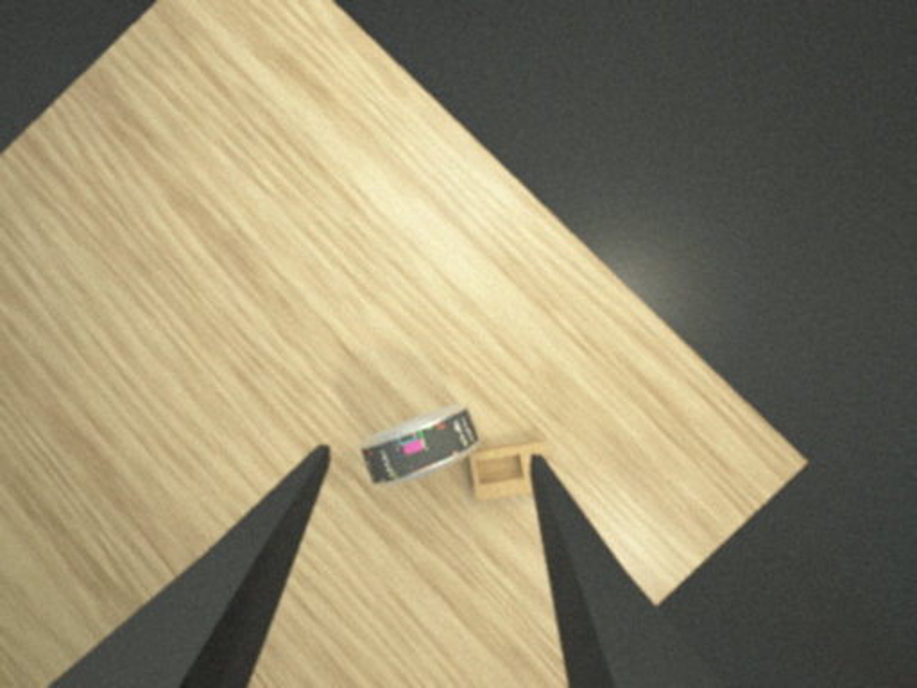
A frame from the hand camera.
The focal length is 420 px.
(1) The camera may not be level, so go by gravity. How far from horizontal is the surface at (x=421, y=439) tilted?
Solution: Roughly 14°.
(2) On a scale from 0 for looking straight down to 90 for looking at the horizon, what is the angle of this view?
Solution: Roughly 6°.
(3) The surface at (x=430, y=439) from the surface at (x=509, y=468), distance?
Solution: Roughly 10 centimetres.
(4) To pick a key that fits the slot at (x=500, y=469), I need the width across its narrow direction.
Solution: Roughly 2 centimetres.
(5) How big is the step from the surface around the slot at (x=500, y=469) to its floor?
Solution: Roughly 1 centimetre.
